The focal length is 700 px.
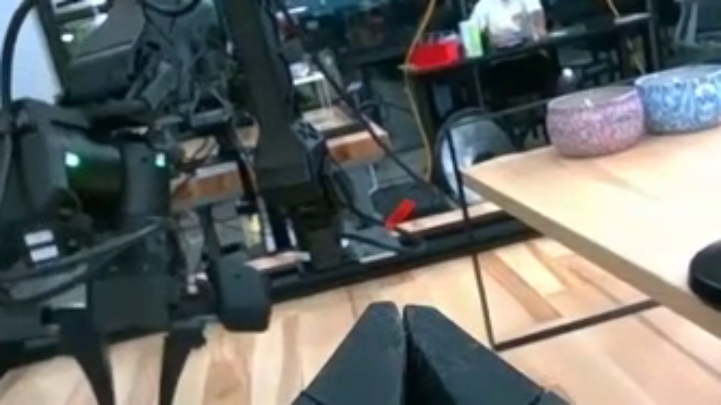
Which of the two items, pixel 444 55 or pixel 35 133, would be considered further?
pixel 444 55

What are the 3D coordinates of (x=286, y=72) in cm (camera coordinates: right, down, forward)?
(-7.5, -13.1, 71.6)

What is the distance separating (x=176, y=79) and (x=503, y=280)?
14.56 inches

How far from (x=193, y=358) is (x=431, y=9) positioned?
3672mm

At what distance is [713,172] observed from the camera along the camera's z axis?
380 millimetres

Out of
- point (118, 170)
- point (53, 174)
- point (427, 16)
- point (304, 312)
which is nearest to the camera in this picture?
point (53, 174)

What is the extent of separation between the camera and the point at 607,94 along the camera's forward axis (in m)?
0.489

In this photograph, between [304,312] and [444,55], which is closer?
[304,312]

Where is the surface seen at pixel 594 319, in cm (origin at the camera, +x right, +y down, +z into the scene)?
(18.9, 9.5, 57.0)

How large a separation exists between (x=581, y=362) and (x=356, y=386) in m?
0.474

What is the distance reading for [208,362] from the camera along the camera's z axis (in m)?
0.655

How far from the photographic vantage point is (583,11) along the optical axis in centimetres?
415.0

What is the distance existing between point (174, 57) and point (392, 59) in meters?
3.700

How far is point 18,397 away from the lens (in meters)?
0.670

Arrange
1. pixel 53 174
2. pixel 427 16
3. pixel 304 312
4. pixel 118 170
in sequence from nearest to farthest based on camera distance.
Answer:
pixel 53 174, pixel 118 170, pixel 304 312, pixel 427 16

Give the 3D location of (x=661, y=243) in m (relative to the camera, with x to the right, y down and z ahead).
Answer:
(0.127, 0.017, 0.299)

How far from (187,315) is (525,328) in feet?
0.892

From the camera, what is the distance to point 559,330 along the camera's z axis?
22.29 inches

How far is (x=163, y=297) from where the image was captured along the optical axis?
18.29 inches

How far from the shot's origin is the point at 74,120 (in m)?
0.452

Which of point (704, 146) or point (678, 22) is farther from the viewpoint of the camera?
point (678, 22)

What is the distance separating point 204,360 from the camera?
664 mm

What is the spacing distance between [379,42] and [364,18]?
0.159m
